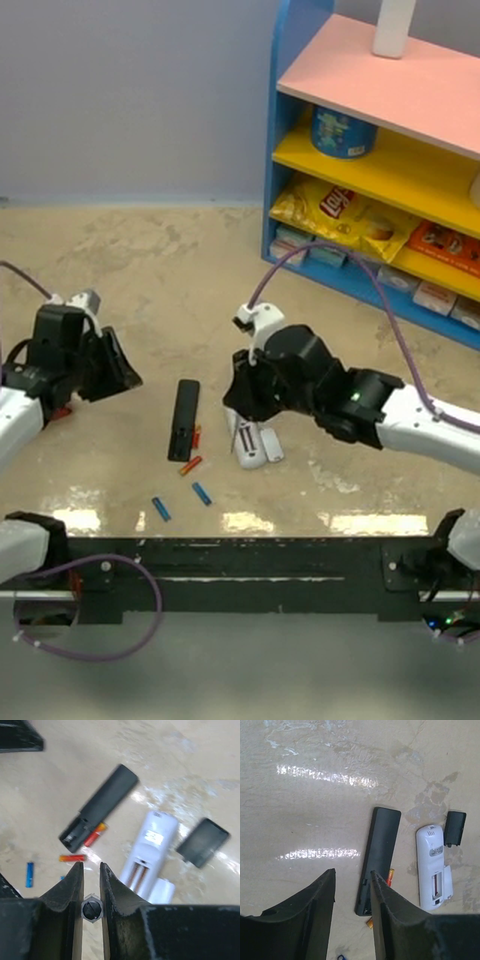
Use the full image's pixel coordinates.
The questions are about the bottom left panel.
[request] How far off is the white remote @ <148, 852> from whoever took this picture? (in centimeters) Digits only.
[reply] 25.6
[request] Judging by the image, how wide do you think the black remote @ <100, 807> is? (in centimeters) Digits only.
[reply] 4.0
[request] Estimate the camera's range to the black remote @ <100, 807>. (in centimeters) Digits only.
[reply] 29.0
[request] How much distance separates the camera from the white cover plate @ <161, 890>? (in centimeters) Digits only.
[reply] 26.6
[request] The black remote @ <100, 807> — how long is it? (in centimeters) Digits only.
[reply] 14.8
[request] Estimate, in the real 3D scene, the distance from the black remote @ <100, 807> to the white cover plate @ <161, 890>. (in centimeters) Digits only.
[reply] 14.4
